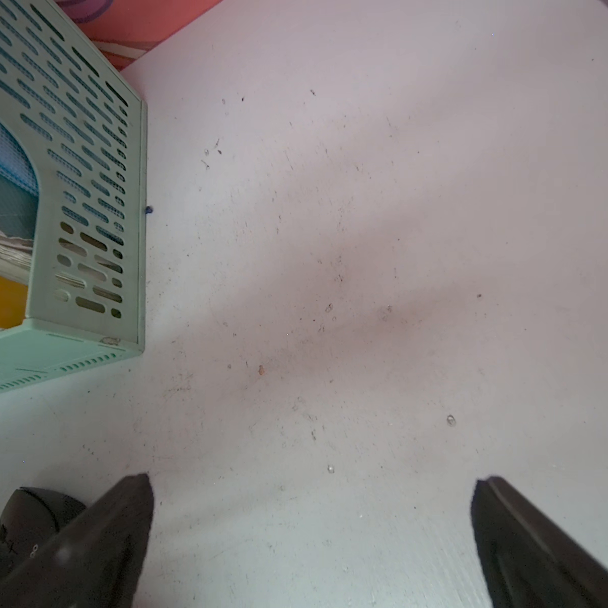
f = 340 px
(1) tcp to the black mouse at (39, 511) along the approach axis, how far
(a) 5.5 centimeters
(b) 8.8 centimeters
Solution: (b)
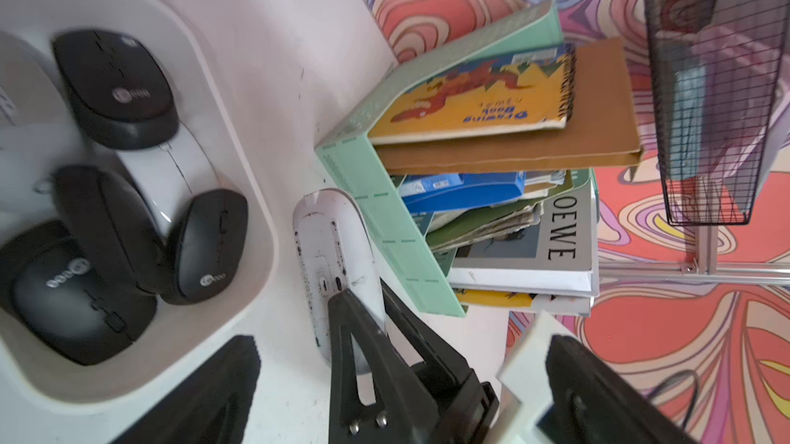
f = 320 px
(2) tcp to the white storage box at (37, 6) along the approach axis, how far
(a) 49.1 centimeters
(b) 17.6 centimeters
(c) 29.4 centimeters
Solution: (b)
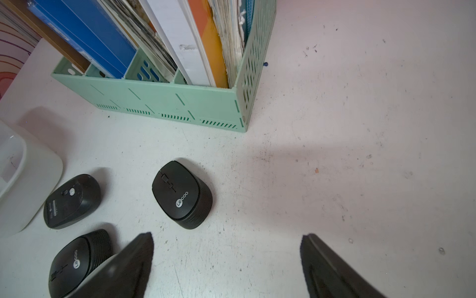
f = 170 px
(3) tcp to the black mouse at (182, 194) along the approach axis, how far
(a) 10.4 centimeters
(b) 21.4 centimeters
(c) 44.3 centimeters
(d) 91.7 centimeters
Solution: (a)
